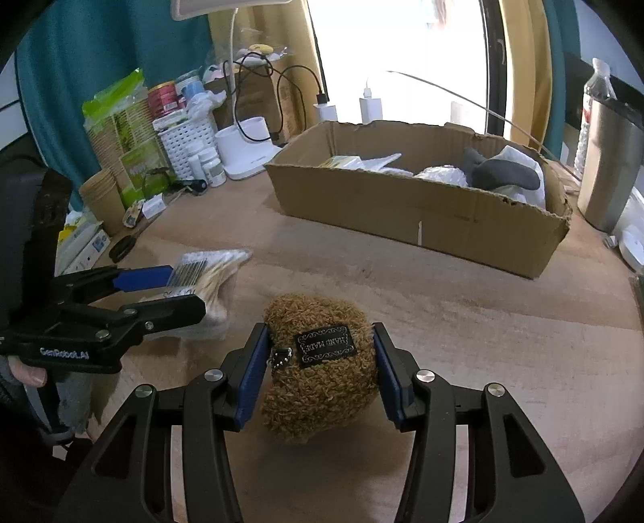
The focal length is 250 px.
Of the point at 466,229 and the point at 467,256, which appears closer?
the point at 466,229

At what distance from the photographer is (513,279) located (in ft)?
0.50

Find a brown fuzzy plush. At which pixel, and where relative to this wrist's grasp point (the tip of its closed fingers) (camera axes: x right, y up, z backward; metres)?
(318, 362), offset (-0.001, -0.004, 0.035)

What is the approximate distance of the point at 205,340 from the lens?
0.17 m

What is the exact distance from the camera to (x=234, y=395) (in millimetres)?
70

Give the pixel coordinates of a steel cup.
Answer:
(612, 161)

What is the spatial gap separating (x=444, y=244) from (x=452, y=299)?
46 mm

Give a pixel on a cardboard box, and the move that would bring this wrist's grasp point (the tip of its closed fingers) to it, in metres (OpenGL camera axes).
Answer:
(419, 217), offset (0.073, 0.070, -0.041)

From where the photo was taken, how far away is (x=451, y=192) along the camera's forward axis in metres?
0.14

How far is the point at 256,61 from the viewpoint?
356 millimetres

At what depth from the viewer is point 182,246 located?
267mm

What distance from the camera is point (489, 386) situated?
0.205 feet

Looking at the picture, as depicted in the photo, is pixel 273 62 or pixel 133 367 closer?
pixel 133 367

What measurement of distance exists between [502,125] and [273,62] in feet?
3.47

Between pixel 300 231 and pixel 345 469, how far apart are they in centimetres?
20.2

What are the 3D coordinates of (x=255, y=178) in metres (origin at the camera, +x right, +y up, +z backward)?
(-0.094, 0.128, -0.353)

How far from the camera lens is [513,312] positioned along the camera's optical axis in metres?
0.13

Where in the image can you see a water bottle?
(595,92)

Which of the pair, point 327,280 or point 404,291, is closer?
point 404,291

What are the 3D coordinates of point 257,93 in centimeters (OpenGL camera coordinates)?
(-11.3, 31.5, -37.4)

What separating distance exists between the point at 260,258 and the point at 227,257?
3.5cm
